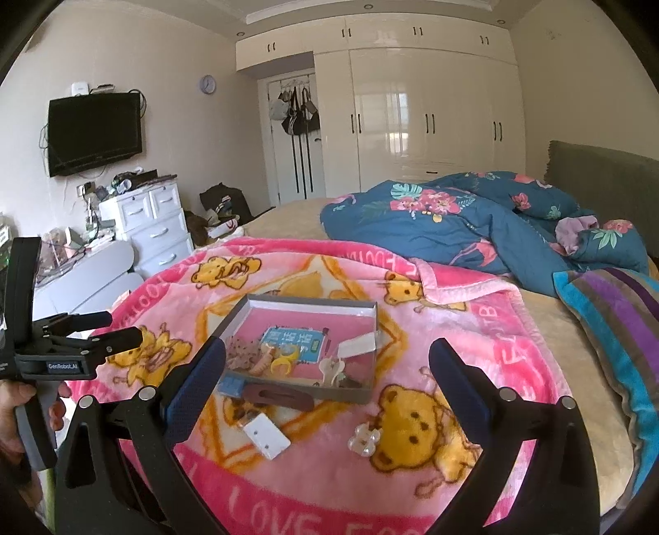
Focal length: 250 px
How far are the shallow grey box at 372,312 and the dark brown hair clip at 279,397 from each other? (Unit: inches)
Answer:
approx. 10.7 inches
Which has the lower depth value, the dark brown hair clip at 279,397 or the spot at pixel 430,114?
Answer:
the dark brown hair clip at 279,397
In three-dimensional space, how far apart are the spot at pixel 295,419 and the white earring card at 267,440? (Unit: inches)
Answer:
approx. 2.3 inches
what depth is the shallow grey box at 372,312 at
(Unit: inches)
Answer:
approx. 20.9 inches
Which one is farther, camera-wise: the spot at pixel 239,210 or the white earring card at 267,440?
Answer:
the spot at pixel 239,210
Is the spot at pixel 470,411 further away from the camera than the spot at pixel 279,198?
Answer:
no
How far from the spot at pixel 430,114 is the spot at pixel 239,210? (Unit: inches)
Answer:
approx. 87.2 inches
